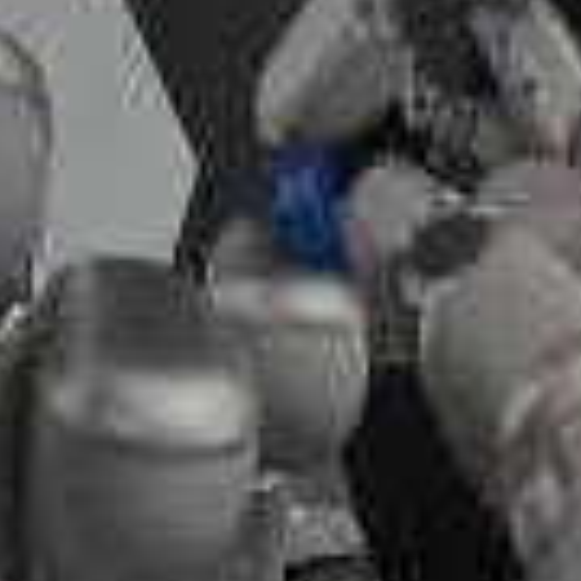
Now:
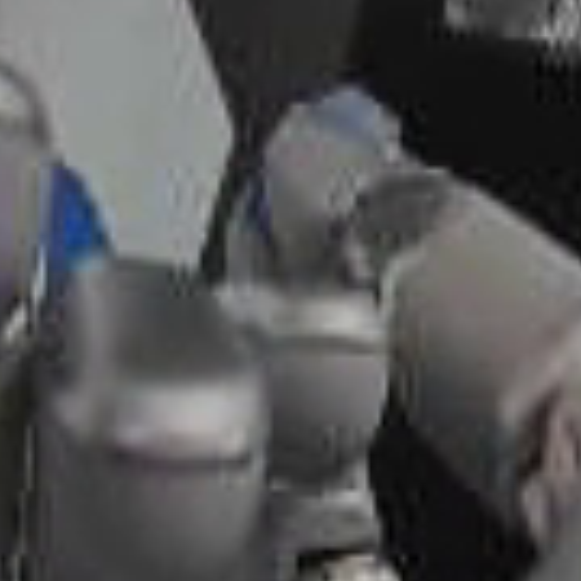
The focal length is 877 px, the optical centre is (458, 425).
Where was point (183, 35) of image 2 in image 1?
[137, 73]
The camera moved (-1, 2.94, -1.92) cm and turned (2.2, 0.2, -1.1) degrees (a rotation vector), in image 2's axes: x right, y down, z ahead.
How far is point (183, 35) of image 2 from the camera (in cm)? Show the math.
Match in image 1: (137, 73)
Lens distortion: too large to triangulate
Estimated depth ≈ 33.6 cm
